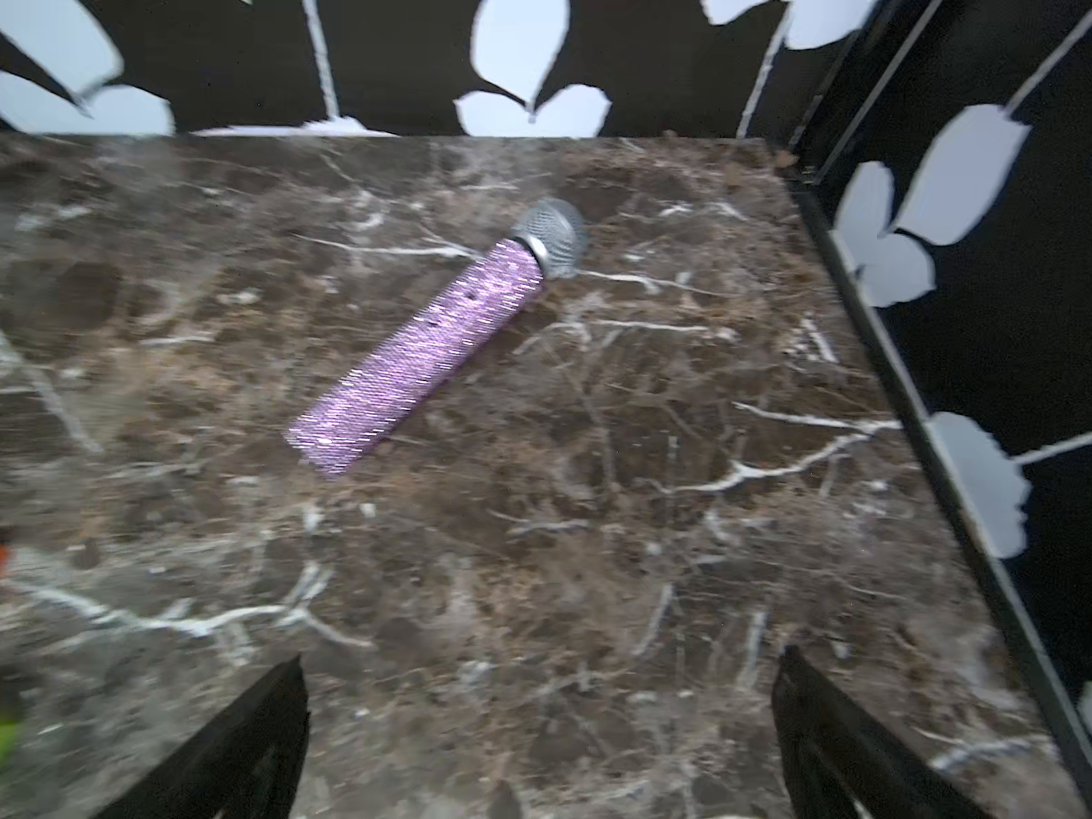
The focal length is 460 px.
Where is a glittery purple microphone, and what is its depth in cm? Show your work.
Position in the image: (422, 354)
Edge pixels: (308, 460), (580, 216)
Span in pixels = sqrt((580 - 308)^2 + (460 - 216)^2) = 365 px
Actual span ≈ 22.5 cm
Depth = focal length * actual span / span in pixels = 460 * 22.5 / 365 = 28.4 cm
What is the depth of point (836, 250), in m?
0.439
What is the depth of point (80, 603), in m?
0.227
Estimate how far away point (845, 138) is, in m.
0.441
